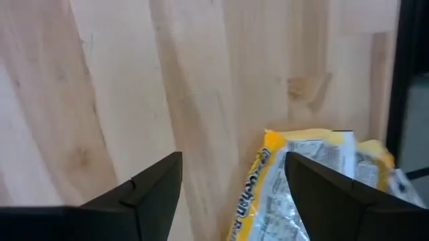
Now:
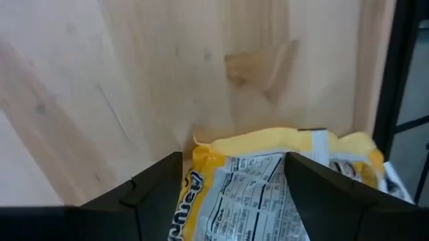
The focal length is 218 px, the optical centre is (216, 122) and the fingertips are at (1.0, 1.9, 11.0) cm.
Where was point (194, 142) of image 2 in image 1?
[265, 131]
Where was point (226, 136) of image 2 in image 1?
[284, 130]
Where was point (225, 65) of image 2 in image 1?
[287, 85]
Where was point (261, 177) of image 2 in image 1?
[309, 155]
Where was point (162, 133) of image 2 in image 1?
[246, 125]
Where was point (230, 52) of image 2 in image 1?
[291, 77]
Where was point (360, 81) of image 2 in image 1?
[373, 103]
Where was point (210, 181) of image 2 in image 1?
[272, 158]
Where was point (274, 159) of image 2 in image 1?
[318, 145]
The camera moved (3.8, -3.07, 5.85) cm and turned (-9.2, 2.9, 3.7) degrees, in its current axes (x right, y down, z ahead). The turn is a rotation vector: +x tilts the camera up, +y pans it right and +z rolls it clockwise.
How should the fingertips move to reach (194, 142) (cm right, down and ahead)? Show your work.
Same point in image 1: (265, 131)
Lens distortion: small
Corrected for the turn = (265, 131) rotated by (9.2, -2.9, -3.7) degrees = (253, 93)
Parallax in x = 253 - 194 = 59 px
Pixels from centre = 253 - 216 = 37 px
Depth = (focal length * move right - pixels from centre * move ahead) / parallax = (218 * 3.8 - 37 * 5.85) / 59 = (828.4 - 216.45) / 59 = 611.95 / 59 = 10.4 cm
Right of the camera = (x - centre x) * depth / focal length = (194 - 216) * 10.4 / 218 = -1.0 cm
Down from the camera = (y - centre y) * depth / focal length = (142 - 122) * 10.4 / 218 = 1.0 cm
From the fingertips = (right, down, depth) - fingertips = (-1.0, 1.0, 10.4) - (1.0, 1.9, 11.0) = (-2.0, -0.9, -0.6) cm
Would the fingertips close on that exact spot? maybe
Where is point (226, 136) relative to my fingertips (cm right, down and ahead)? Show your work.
Same point in image 1: (284, 130)
Lens distortion: small
Corrected for the turn = (284, 130) rotated by (9.2, -2.9, -3.7) degrees = (272, 91)
Parallax in x = 272 - 226 = 46 px
Pixels from centre = 272 - 216 = 56 px
Depth = (focal length * move right - pixels from centre * move ahead) / parallax = (218 * 3.8 - 56 * 5.85) / 46 = (828.4 - 327.6) / 46 = 500.8 / 46 = 10.9 cm
Right of the camera = (x - centre x) * depth / focal length = (226 - 216) * 10.9 / 218 = 0.5 cm
Down from the camera = (y - centre y) * depth / focal length = (136 - 122) * 10.9 / 218 = 0.7 cm
From the fingertips = (right, down, depth) - fingertips = (0.5, 0.7, 10.9) - (1.0, 1.9, 11.0) = (-0.5, -1.2, -0.1) cm
Would the fingertips close on that exact spot? maybe
